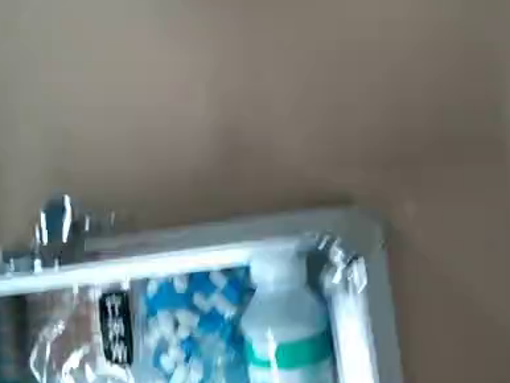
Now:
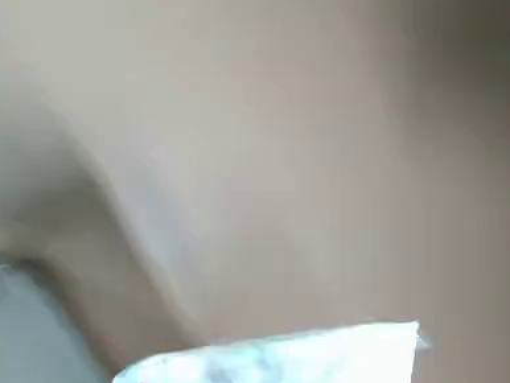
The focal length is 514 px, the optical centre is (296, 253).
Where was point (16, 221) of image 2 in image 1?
[387, 166]
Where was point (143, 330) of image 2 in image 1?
[483, 340]
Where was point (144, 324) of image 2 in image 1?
[490, 331]
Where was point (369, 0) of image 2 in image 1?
out of view
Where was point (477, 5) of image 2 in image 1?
out of view
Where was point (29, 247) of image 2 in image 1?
[387, 202]
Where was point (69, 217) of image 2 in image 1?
[457, 174]
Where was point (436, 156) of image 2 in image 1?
out of view
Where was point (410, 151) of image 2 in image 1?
out of view
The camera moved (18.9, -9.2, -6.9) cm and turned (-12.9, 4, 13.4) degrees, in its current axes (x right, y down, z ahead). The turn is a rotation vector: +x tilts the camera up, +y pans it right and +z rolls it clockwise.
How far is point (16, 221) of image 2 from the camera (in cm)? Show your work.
Match in image 1: (387, 166)
Lens distortion: small
Without the rotation = (387, 166) rotated by (12.9, -4, -13.4) degrees = (318, 26)
Shift in x = 318 − 16 = 302 px
Pixels from centre = 318 − 296 = 22 px
Depth = (focal length × move right − pixels from centre × move ahead) ÷ shift = (514 × 18.9 − 22 × (-6.9)) ÷ 302 = (9714.6 − (-151.8)) ÷ 302 = 9866.4 ÷ 302 = 32.7 cm
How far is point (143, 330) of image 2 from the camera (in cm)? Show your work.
Match in image 1: (483, 340)
Lens distortion: small
Without the rotation = (483, 340) rotated by (12.9, -4, -13.4) degrees = (444, 183)
Shift in x = 444 − 143 = 301 px
Pixels from centre = 444 − 296 = 148 px
Depth = (focal length × move right − pixels from centre × move ahead) ÷ shift = (514 × 18.9 − 148 × (-6.9)) ÷ 301 = (9714.6 − (-1021.2)) ÷ 301 = 10735.8 ÷ 301 = 35.7 cm
